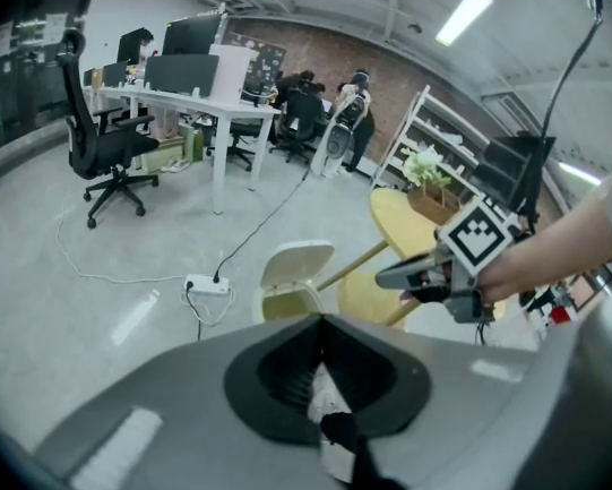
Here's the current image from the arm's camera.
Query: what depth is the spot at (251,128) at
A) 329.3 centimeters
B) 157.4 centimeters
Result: B)
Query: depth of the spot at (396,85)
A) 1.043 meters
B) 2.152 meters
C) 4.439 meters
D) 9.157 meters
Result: B)
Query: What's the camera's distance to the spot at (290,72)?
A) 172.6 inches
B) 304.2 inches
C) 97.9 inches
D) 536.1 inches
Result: C)
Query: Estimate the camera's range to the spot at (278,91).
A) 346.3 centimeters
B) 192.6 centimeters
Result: B)
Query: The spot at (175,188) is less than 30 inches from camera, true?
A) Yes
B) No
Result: B)
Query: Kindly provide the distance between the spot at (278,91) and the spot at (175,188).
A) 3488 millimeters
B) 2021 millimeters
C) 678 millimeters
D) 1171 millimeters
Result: B)
